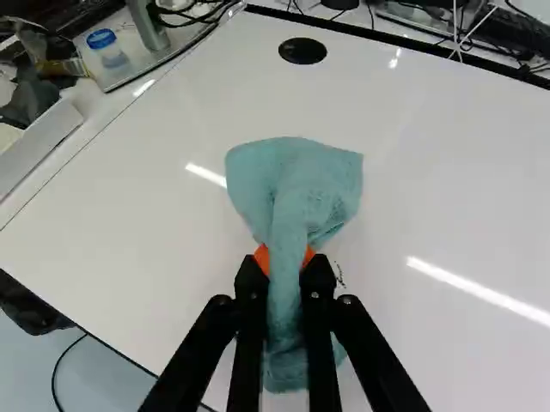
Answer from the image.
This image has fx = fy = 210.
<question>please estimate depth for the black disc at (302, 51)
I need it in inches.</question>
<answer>14.6</answer>
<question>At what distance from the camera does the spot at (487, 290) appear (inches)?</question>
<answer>7.8</answer>
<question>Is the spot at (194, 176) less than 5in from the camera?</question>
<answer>no</answer>
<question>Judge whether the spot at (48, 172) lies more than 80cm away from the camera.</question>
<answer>no</answer>
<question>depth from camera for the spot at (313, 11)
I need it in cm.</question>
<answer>42.8</answer>
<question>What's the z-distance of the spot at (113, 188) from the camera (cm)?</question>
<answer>24.8</answer>
